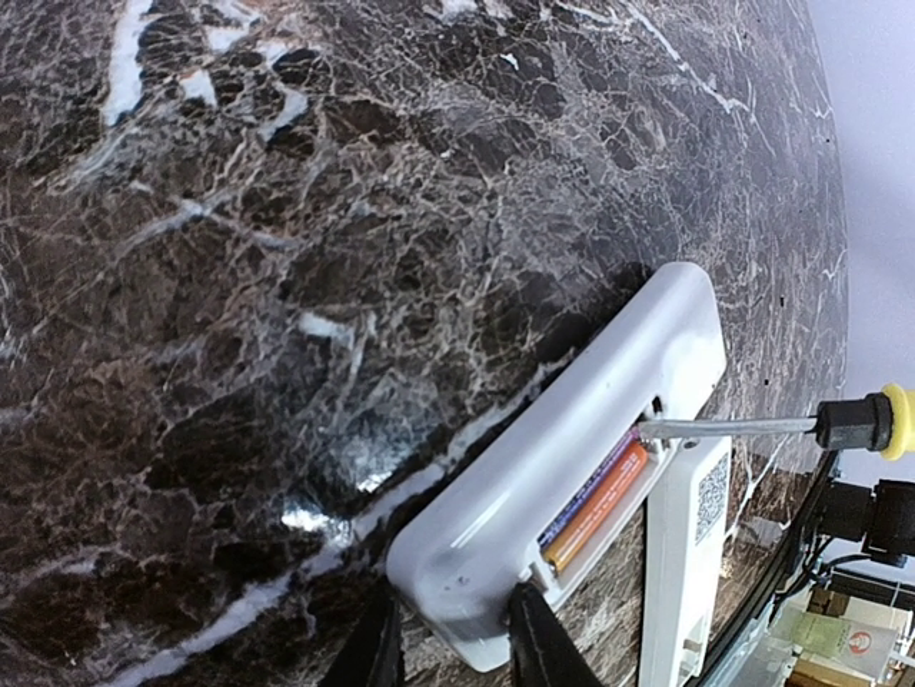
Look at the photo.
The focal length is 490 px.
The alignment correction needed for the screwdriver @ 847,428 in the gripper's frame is 9.6 centimeters to the right and 3.1 centimeters up.
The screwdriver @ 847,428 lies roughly 10.2 centimeters from the fingertips.
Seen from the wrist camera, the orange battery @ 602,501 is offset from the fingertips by 3.7 centimeters to the right.
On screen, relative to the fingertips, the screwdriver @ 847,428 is higher.
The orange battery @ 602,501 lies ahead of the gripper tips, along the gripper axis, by 2.6 centimeters.
